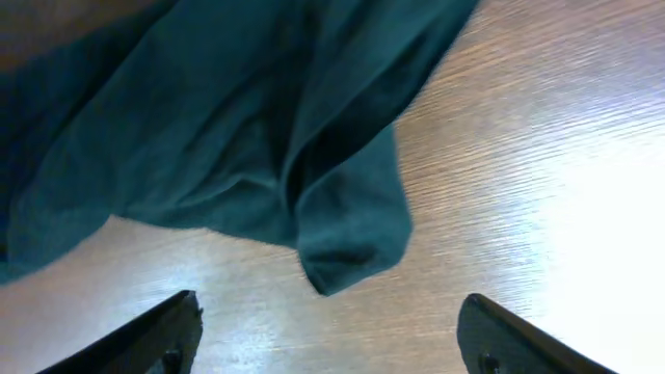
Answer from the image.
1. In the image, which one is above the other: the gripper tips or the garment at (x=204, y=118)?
the garment at (x=204, y=118)
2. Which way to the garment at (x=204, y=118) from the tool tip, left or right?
left
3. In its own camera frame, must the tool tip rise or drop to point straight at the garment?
up
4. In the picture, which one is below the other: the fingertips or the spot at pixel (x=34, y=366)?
the spot at pixel (x=34, y=366)
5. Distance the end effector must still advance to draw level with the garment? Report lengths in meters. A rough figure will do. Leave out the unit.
0.14
